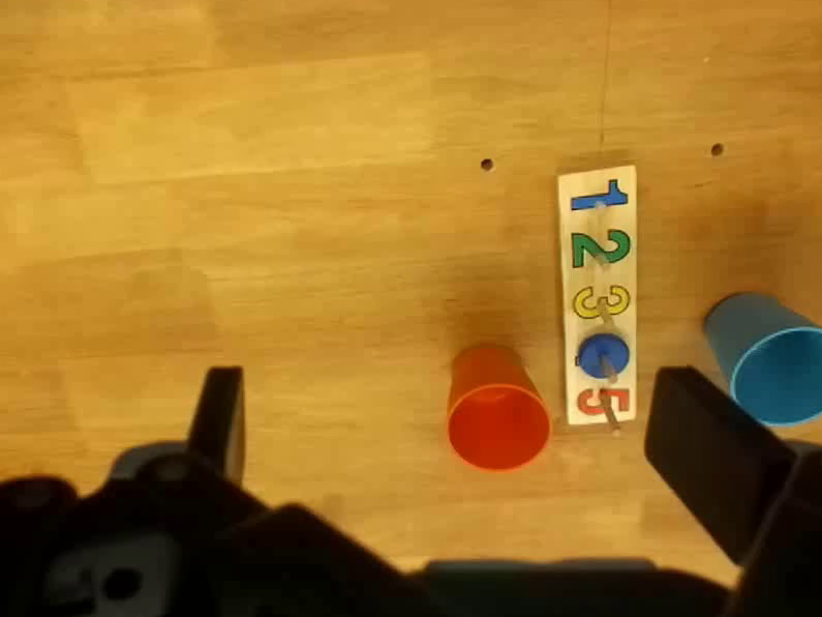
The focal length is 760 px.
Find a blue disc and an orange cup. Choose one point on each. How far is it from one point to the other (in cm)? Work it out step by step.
Blue disc: at (601, 347), depth: about 59.1 cm
Orange cup: at (495, 404), depth: about 61.3 cm
Difference across the image: about 9.0 cm
Depth difference = 61.3 - 59.1 = 2.2 cm
Distance = sqrt(difference across the image^2 + depth difference^2) = sqrt(9.0^2 + 2.2^2) = 9.3 cm
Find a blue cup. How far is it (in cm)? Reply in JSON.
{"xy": [785, 360], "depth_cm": 56.1}
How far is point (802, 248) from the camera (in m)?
0.552
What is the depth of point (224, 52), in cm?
54.3
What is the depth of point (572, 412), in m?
0.626
